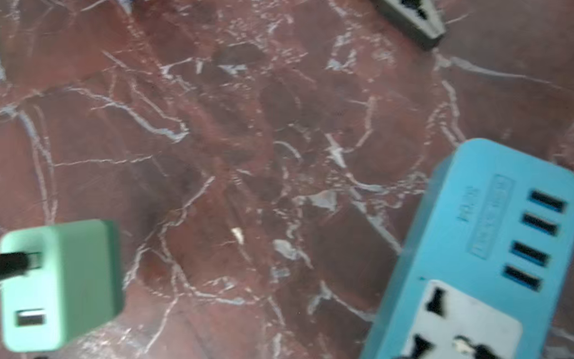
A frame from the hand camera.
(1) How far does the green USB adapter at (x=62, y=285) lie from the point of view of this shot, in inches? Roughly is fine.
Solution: about 5 inches
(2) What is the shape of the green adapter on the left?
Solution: A cube with rounded edges
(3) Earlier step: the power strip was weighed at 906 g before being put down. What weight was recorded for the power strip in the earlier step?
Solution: 906 g
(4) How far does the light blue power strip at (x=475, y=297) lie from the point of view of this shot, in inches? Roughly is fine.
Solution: about 7 inches
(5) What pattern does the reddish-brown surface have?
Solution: Marble-like white veins
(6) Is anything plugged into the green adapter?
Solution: Yes, a black connector is plugged into it.
